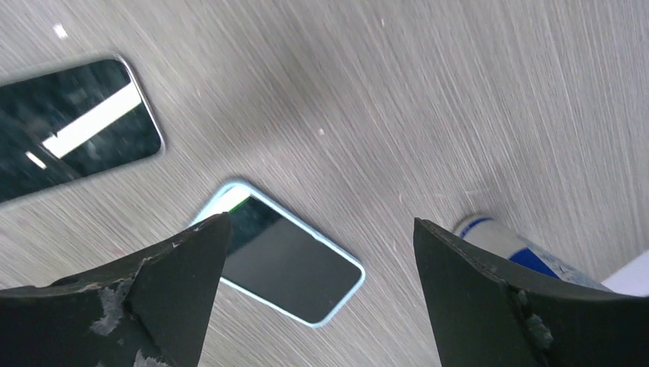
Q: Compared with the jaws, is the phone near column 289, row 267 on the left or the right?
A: Left.
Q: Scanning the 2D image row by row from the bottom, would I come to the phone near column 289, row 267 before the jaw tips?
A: Yes.
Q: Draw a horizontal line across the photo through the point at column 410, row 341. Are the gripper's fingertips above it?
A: Yes.
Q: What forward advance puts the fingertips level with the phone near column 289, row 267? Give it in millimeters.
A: Approximately 40 mm.
